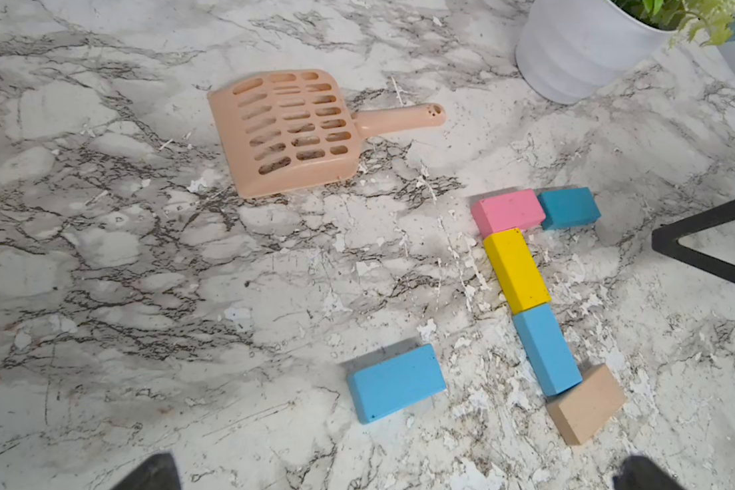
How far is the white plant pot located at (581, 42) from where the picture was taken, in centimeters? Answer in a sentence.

Seen from the camera, the white plant pot located at (581, 42) lies at a depth of 41.3 cm.

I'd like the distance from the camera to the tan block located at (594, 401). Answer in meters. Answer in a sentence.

In this image, the depth of the tan block located at (594, 401) is roughly 0.324 m.

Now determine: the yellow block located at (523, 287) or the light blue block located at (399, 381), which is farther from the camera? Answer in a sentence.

Comparing how far the yellow block located at (523, 287) and the light blue block located at (399, 381) are from the camera, the farther is the yellow block.

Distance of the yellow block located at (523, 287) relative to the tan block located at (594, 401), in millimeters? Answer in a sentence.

distance from the tan block located at (594, 401) to the yellow block located at (523, 287) is roughly 89 mm

